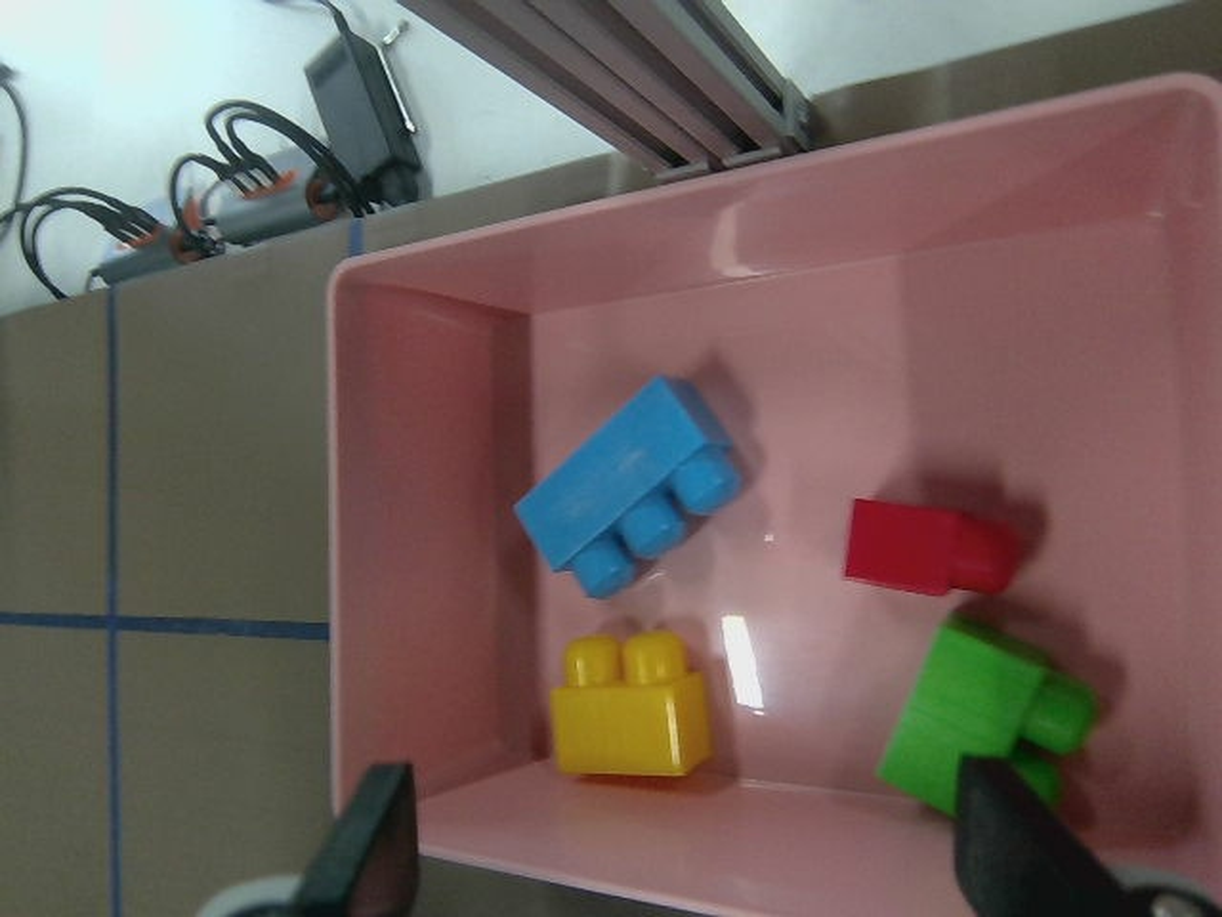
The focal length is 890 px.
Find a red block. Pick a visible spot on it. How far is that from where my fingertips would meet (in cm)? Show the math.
Where the fingertips would meet: at (680, 778), depth ≈ 16.0 cm
Red block: at (913, 549), depth ≈ 33.4 cm
Ahead = object depth - fingertip depth = 33.4 - 16.0 = 17.4 cm
Right of the fingertips ≈ 10.0 cm
Down from the fingertips ≈ -2.4 cm
Straight-line distance = √(ahead² + right² + down²) = √(17.4² + 10.0² + (-2.4)²) = 20.2 cm
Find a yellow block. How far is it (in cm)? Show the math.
Pixel: (638, 725)
Opposite edges: (552, 703), (705, 703)
Span in the image = 705 - 552 = 153 px
Physical span ≈ 7.1 cm
Distance = focal length · physical span / span in the image = 890 · 7.1 / 153 = 41.3 cm
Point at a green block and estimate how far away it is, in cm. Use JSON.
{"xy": [990, 698], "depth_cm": 31.3}
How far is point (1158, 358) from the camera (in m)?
0.316
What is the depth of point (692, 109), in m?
0.325
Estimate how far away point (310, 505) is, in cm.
53.1
